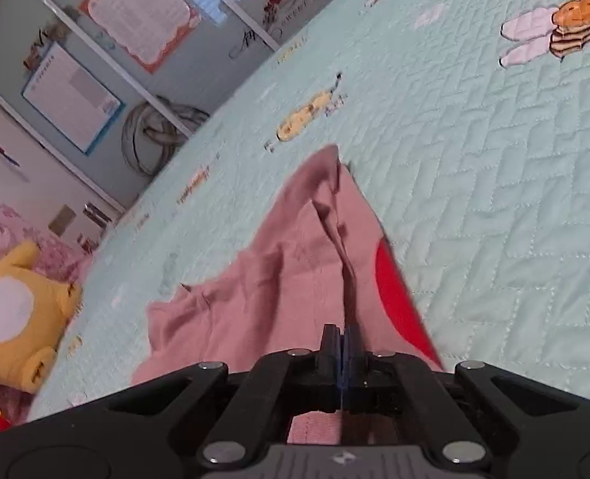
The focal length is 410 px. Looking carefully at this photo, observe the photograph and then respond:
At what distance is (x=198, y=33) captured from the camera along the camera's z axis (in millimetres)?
1920

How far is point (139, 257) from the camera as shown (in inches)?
29.65

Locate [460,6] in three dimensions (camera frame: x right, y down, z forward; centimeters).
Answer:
(17.4, -25.8, 36.7)

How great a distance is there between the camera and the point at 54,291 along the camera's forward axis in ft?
3.782

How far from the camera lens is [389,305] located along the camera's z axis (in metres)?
0.173

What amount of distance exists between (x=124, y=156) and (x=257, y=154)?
2005 mm

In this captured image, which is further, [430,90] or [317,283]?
[430,90]

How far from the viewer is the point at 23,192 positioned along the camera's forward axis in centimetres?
186.2

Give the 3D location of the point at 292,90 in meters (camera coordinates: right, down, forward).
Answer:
(-0.009, -0.245, 0.642)

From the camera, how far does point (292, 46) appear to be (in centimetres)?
97.9

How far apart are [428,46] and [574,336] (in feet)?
1.109

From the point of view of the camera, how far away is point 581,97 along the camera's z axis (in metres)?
0.167

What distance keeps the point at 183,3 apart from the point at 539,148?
2.156 metres

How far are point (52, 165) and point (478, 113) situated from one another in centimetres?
254.9

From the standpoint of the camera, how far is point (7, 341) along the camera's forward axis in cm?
94.9

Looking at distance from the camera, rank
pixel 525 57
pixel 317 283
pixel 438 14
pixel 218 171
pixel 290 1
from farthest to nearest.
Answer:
pixel 290 1 → pixel 218 171 → pixel 438 14 → pixel 525 57 → pixel 317 283

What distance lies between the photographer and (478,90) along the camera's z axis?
247mm

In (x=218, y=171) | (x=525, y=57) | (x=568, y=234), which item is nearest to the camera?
(x=568, y=234)

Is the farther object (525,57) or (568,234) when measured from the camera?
(525,57)

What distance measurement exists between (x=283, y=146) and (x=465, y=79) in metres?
0.257

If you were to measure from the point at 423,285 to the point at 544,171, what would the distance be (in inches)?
3.18

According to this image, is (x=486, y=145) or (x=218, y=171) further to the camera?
(x=218, y=171)

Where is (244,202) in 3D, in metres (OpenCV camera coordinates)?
(-0.059, -0.042, 0.467)
